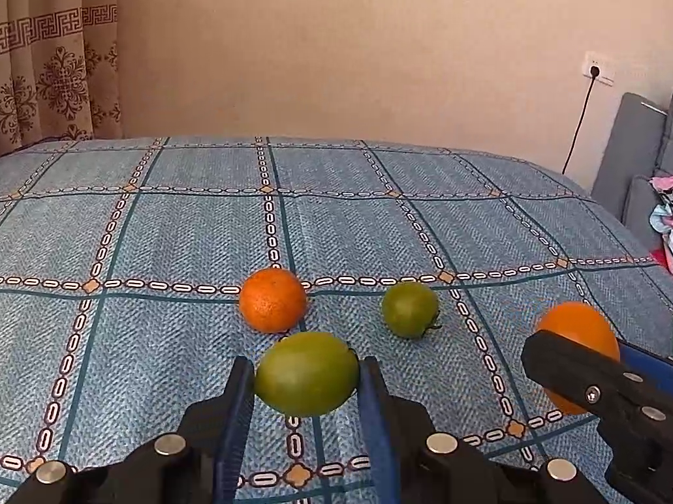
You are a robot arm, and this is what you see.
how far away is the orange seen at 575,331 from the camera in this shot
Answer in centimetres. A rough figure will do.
Approximately 12 centimetres.
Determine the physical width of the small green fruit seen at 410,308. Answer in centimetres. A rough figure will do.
I'd say 4 centimetres.
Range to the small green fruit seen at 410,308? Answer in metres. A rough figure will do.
0.23 metres.
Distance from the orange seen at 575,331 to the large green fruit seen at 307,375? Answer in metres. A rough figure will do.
About 0.10 metres, straight-line.
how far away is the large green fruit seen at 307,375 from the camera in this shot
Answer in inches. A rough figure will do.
Close to 4 inches.
